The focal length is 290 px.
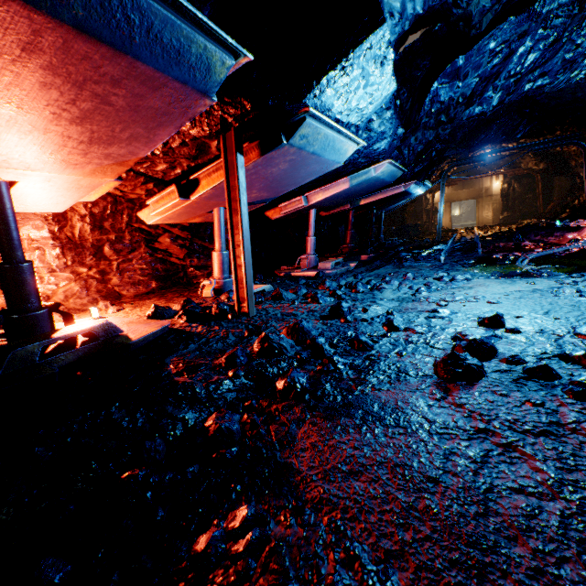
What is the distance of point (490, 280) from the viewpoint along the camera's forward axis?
15.1 feet

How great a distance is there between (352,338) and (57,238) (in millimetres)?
4902

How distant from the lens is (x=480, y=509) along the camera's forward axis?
3.40 ft

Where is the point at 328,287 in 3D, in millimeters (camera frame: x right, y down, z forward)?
(589, -99, 4898)

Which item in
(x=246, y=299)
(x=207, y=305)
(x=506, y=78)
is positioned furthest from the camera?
(x=506, y=78)

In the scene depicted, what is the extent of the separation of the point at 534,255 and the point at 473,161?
27.9ft

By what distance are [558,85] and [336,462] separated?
8.26 m

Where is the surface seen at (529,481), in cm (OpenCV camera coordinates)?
(91, 72, 113)

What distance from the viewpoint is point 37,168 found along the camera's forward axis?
2.45 meters

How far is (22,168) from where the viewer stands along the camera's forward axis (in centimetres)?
238

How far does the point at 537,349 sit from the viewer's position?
6.98 feet

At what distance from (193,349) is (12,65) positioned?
6.89ft

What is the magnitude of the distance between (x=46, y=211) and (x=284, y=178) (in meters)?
2.92

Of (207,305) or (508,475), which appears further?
(207,305)

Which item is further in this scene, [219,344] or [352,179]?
[352,179]

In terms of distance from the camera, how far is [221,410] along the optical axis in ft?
5.49

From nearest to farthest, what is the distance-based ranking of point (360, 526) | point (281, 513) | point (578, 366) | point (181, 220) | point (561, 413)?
1. point (360, 526)
2. point (281, 513)
3. point (561, 413)
4. point (578, 366)
5. point (181, 220)

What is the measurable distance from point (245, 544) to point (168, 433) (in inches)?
34.4

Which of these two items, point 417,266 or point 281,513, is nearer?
point 281,513

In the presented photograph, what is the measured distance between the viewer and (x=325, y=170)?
4.43m

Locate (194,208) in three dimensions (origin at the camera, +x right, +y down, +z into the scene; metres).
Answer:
(-1.43, -1.23, 4.27)

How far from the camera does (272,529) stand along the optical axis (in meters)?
1.07

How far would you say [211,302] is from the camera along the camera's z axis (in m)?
4.32
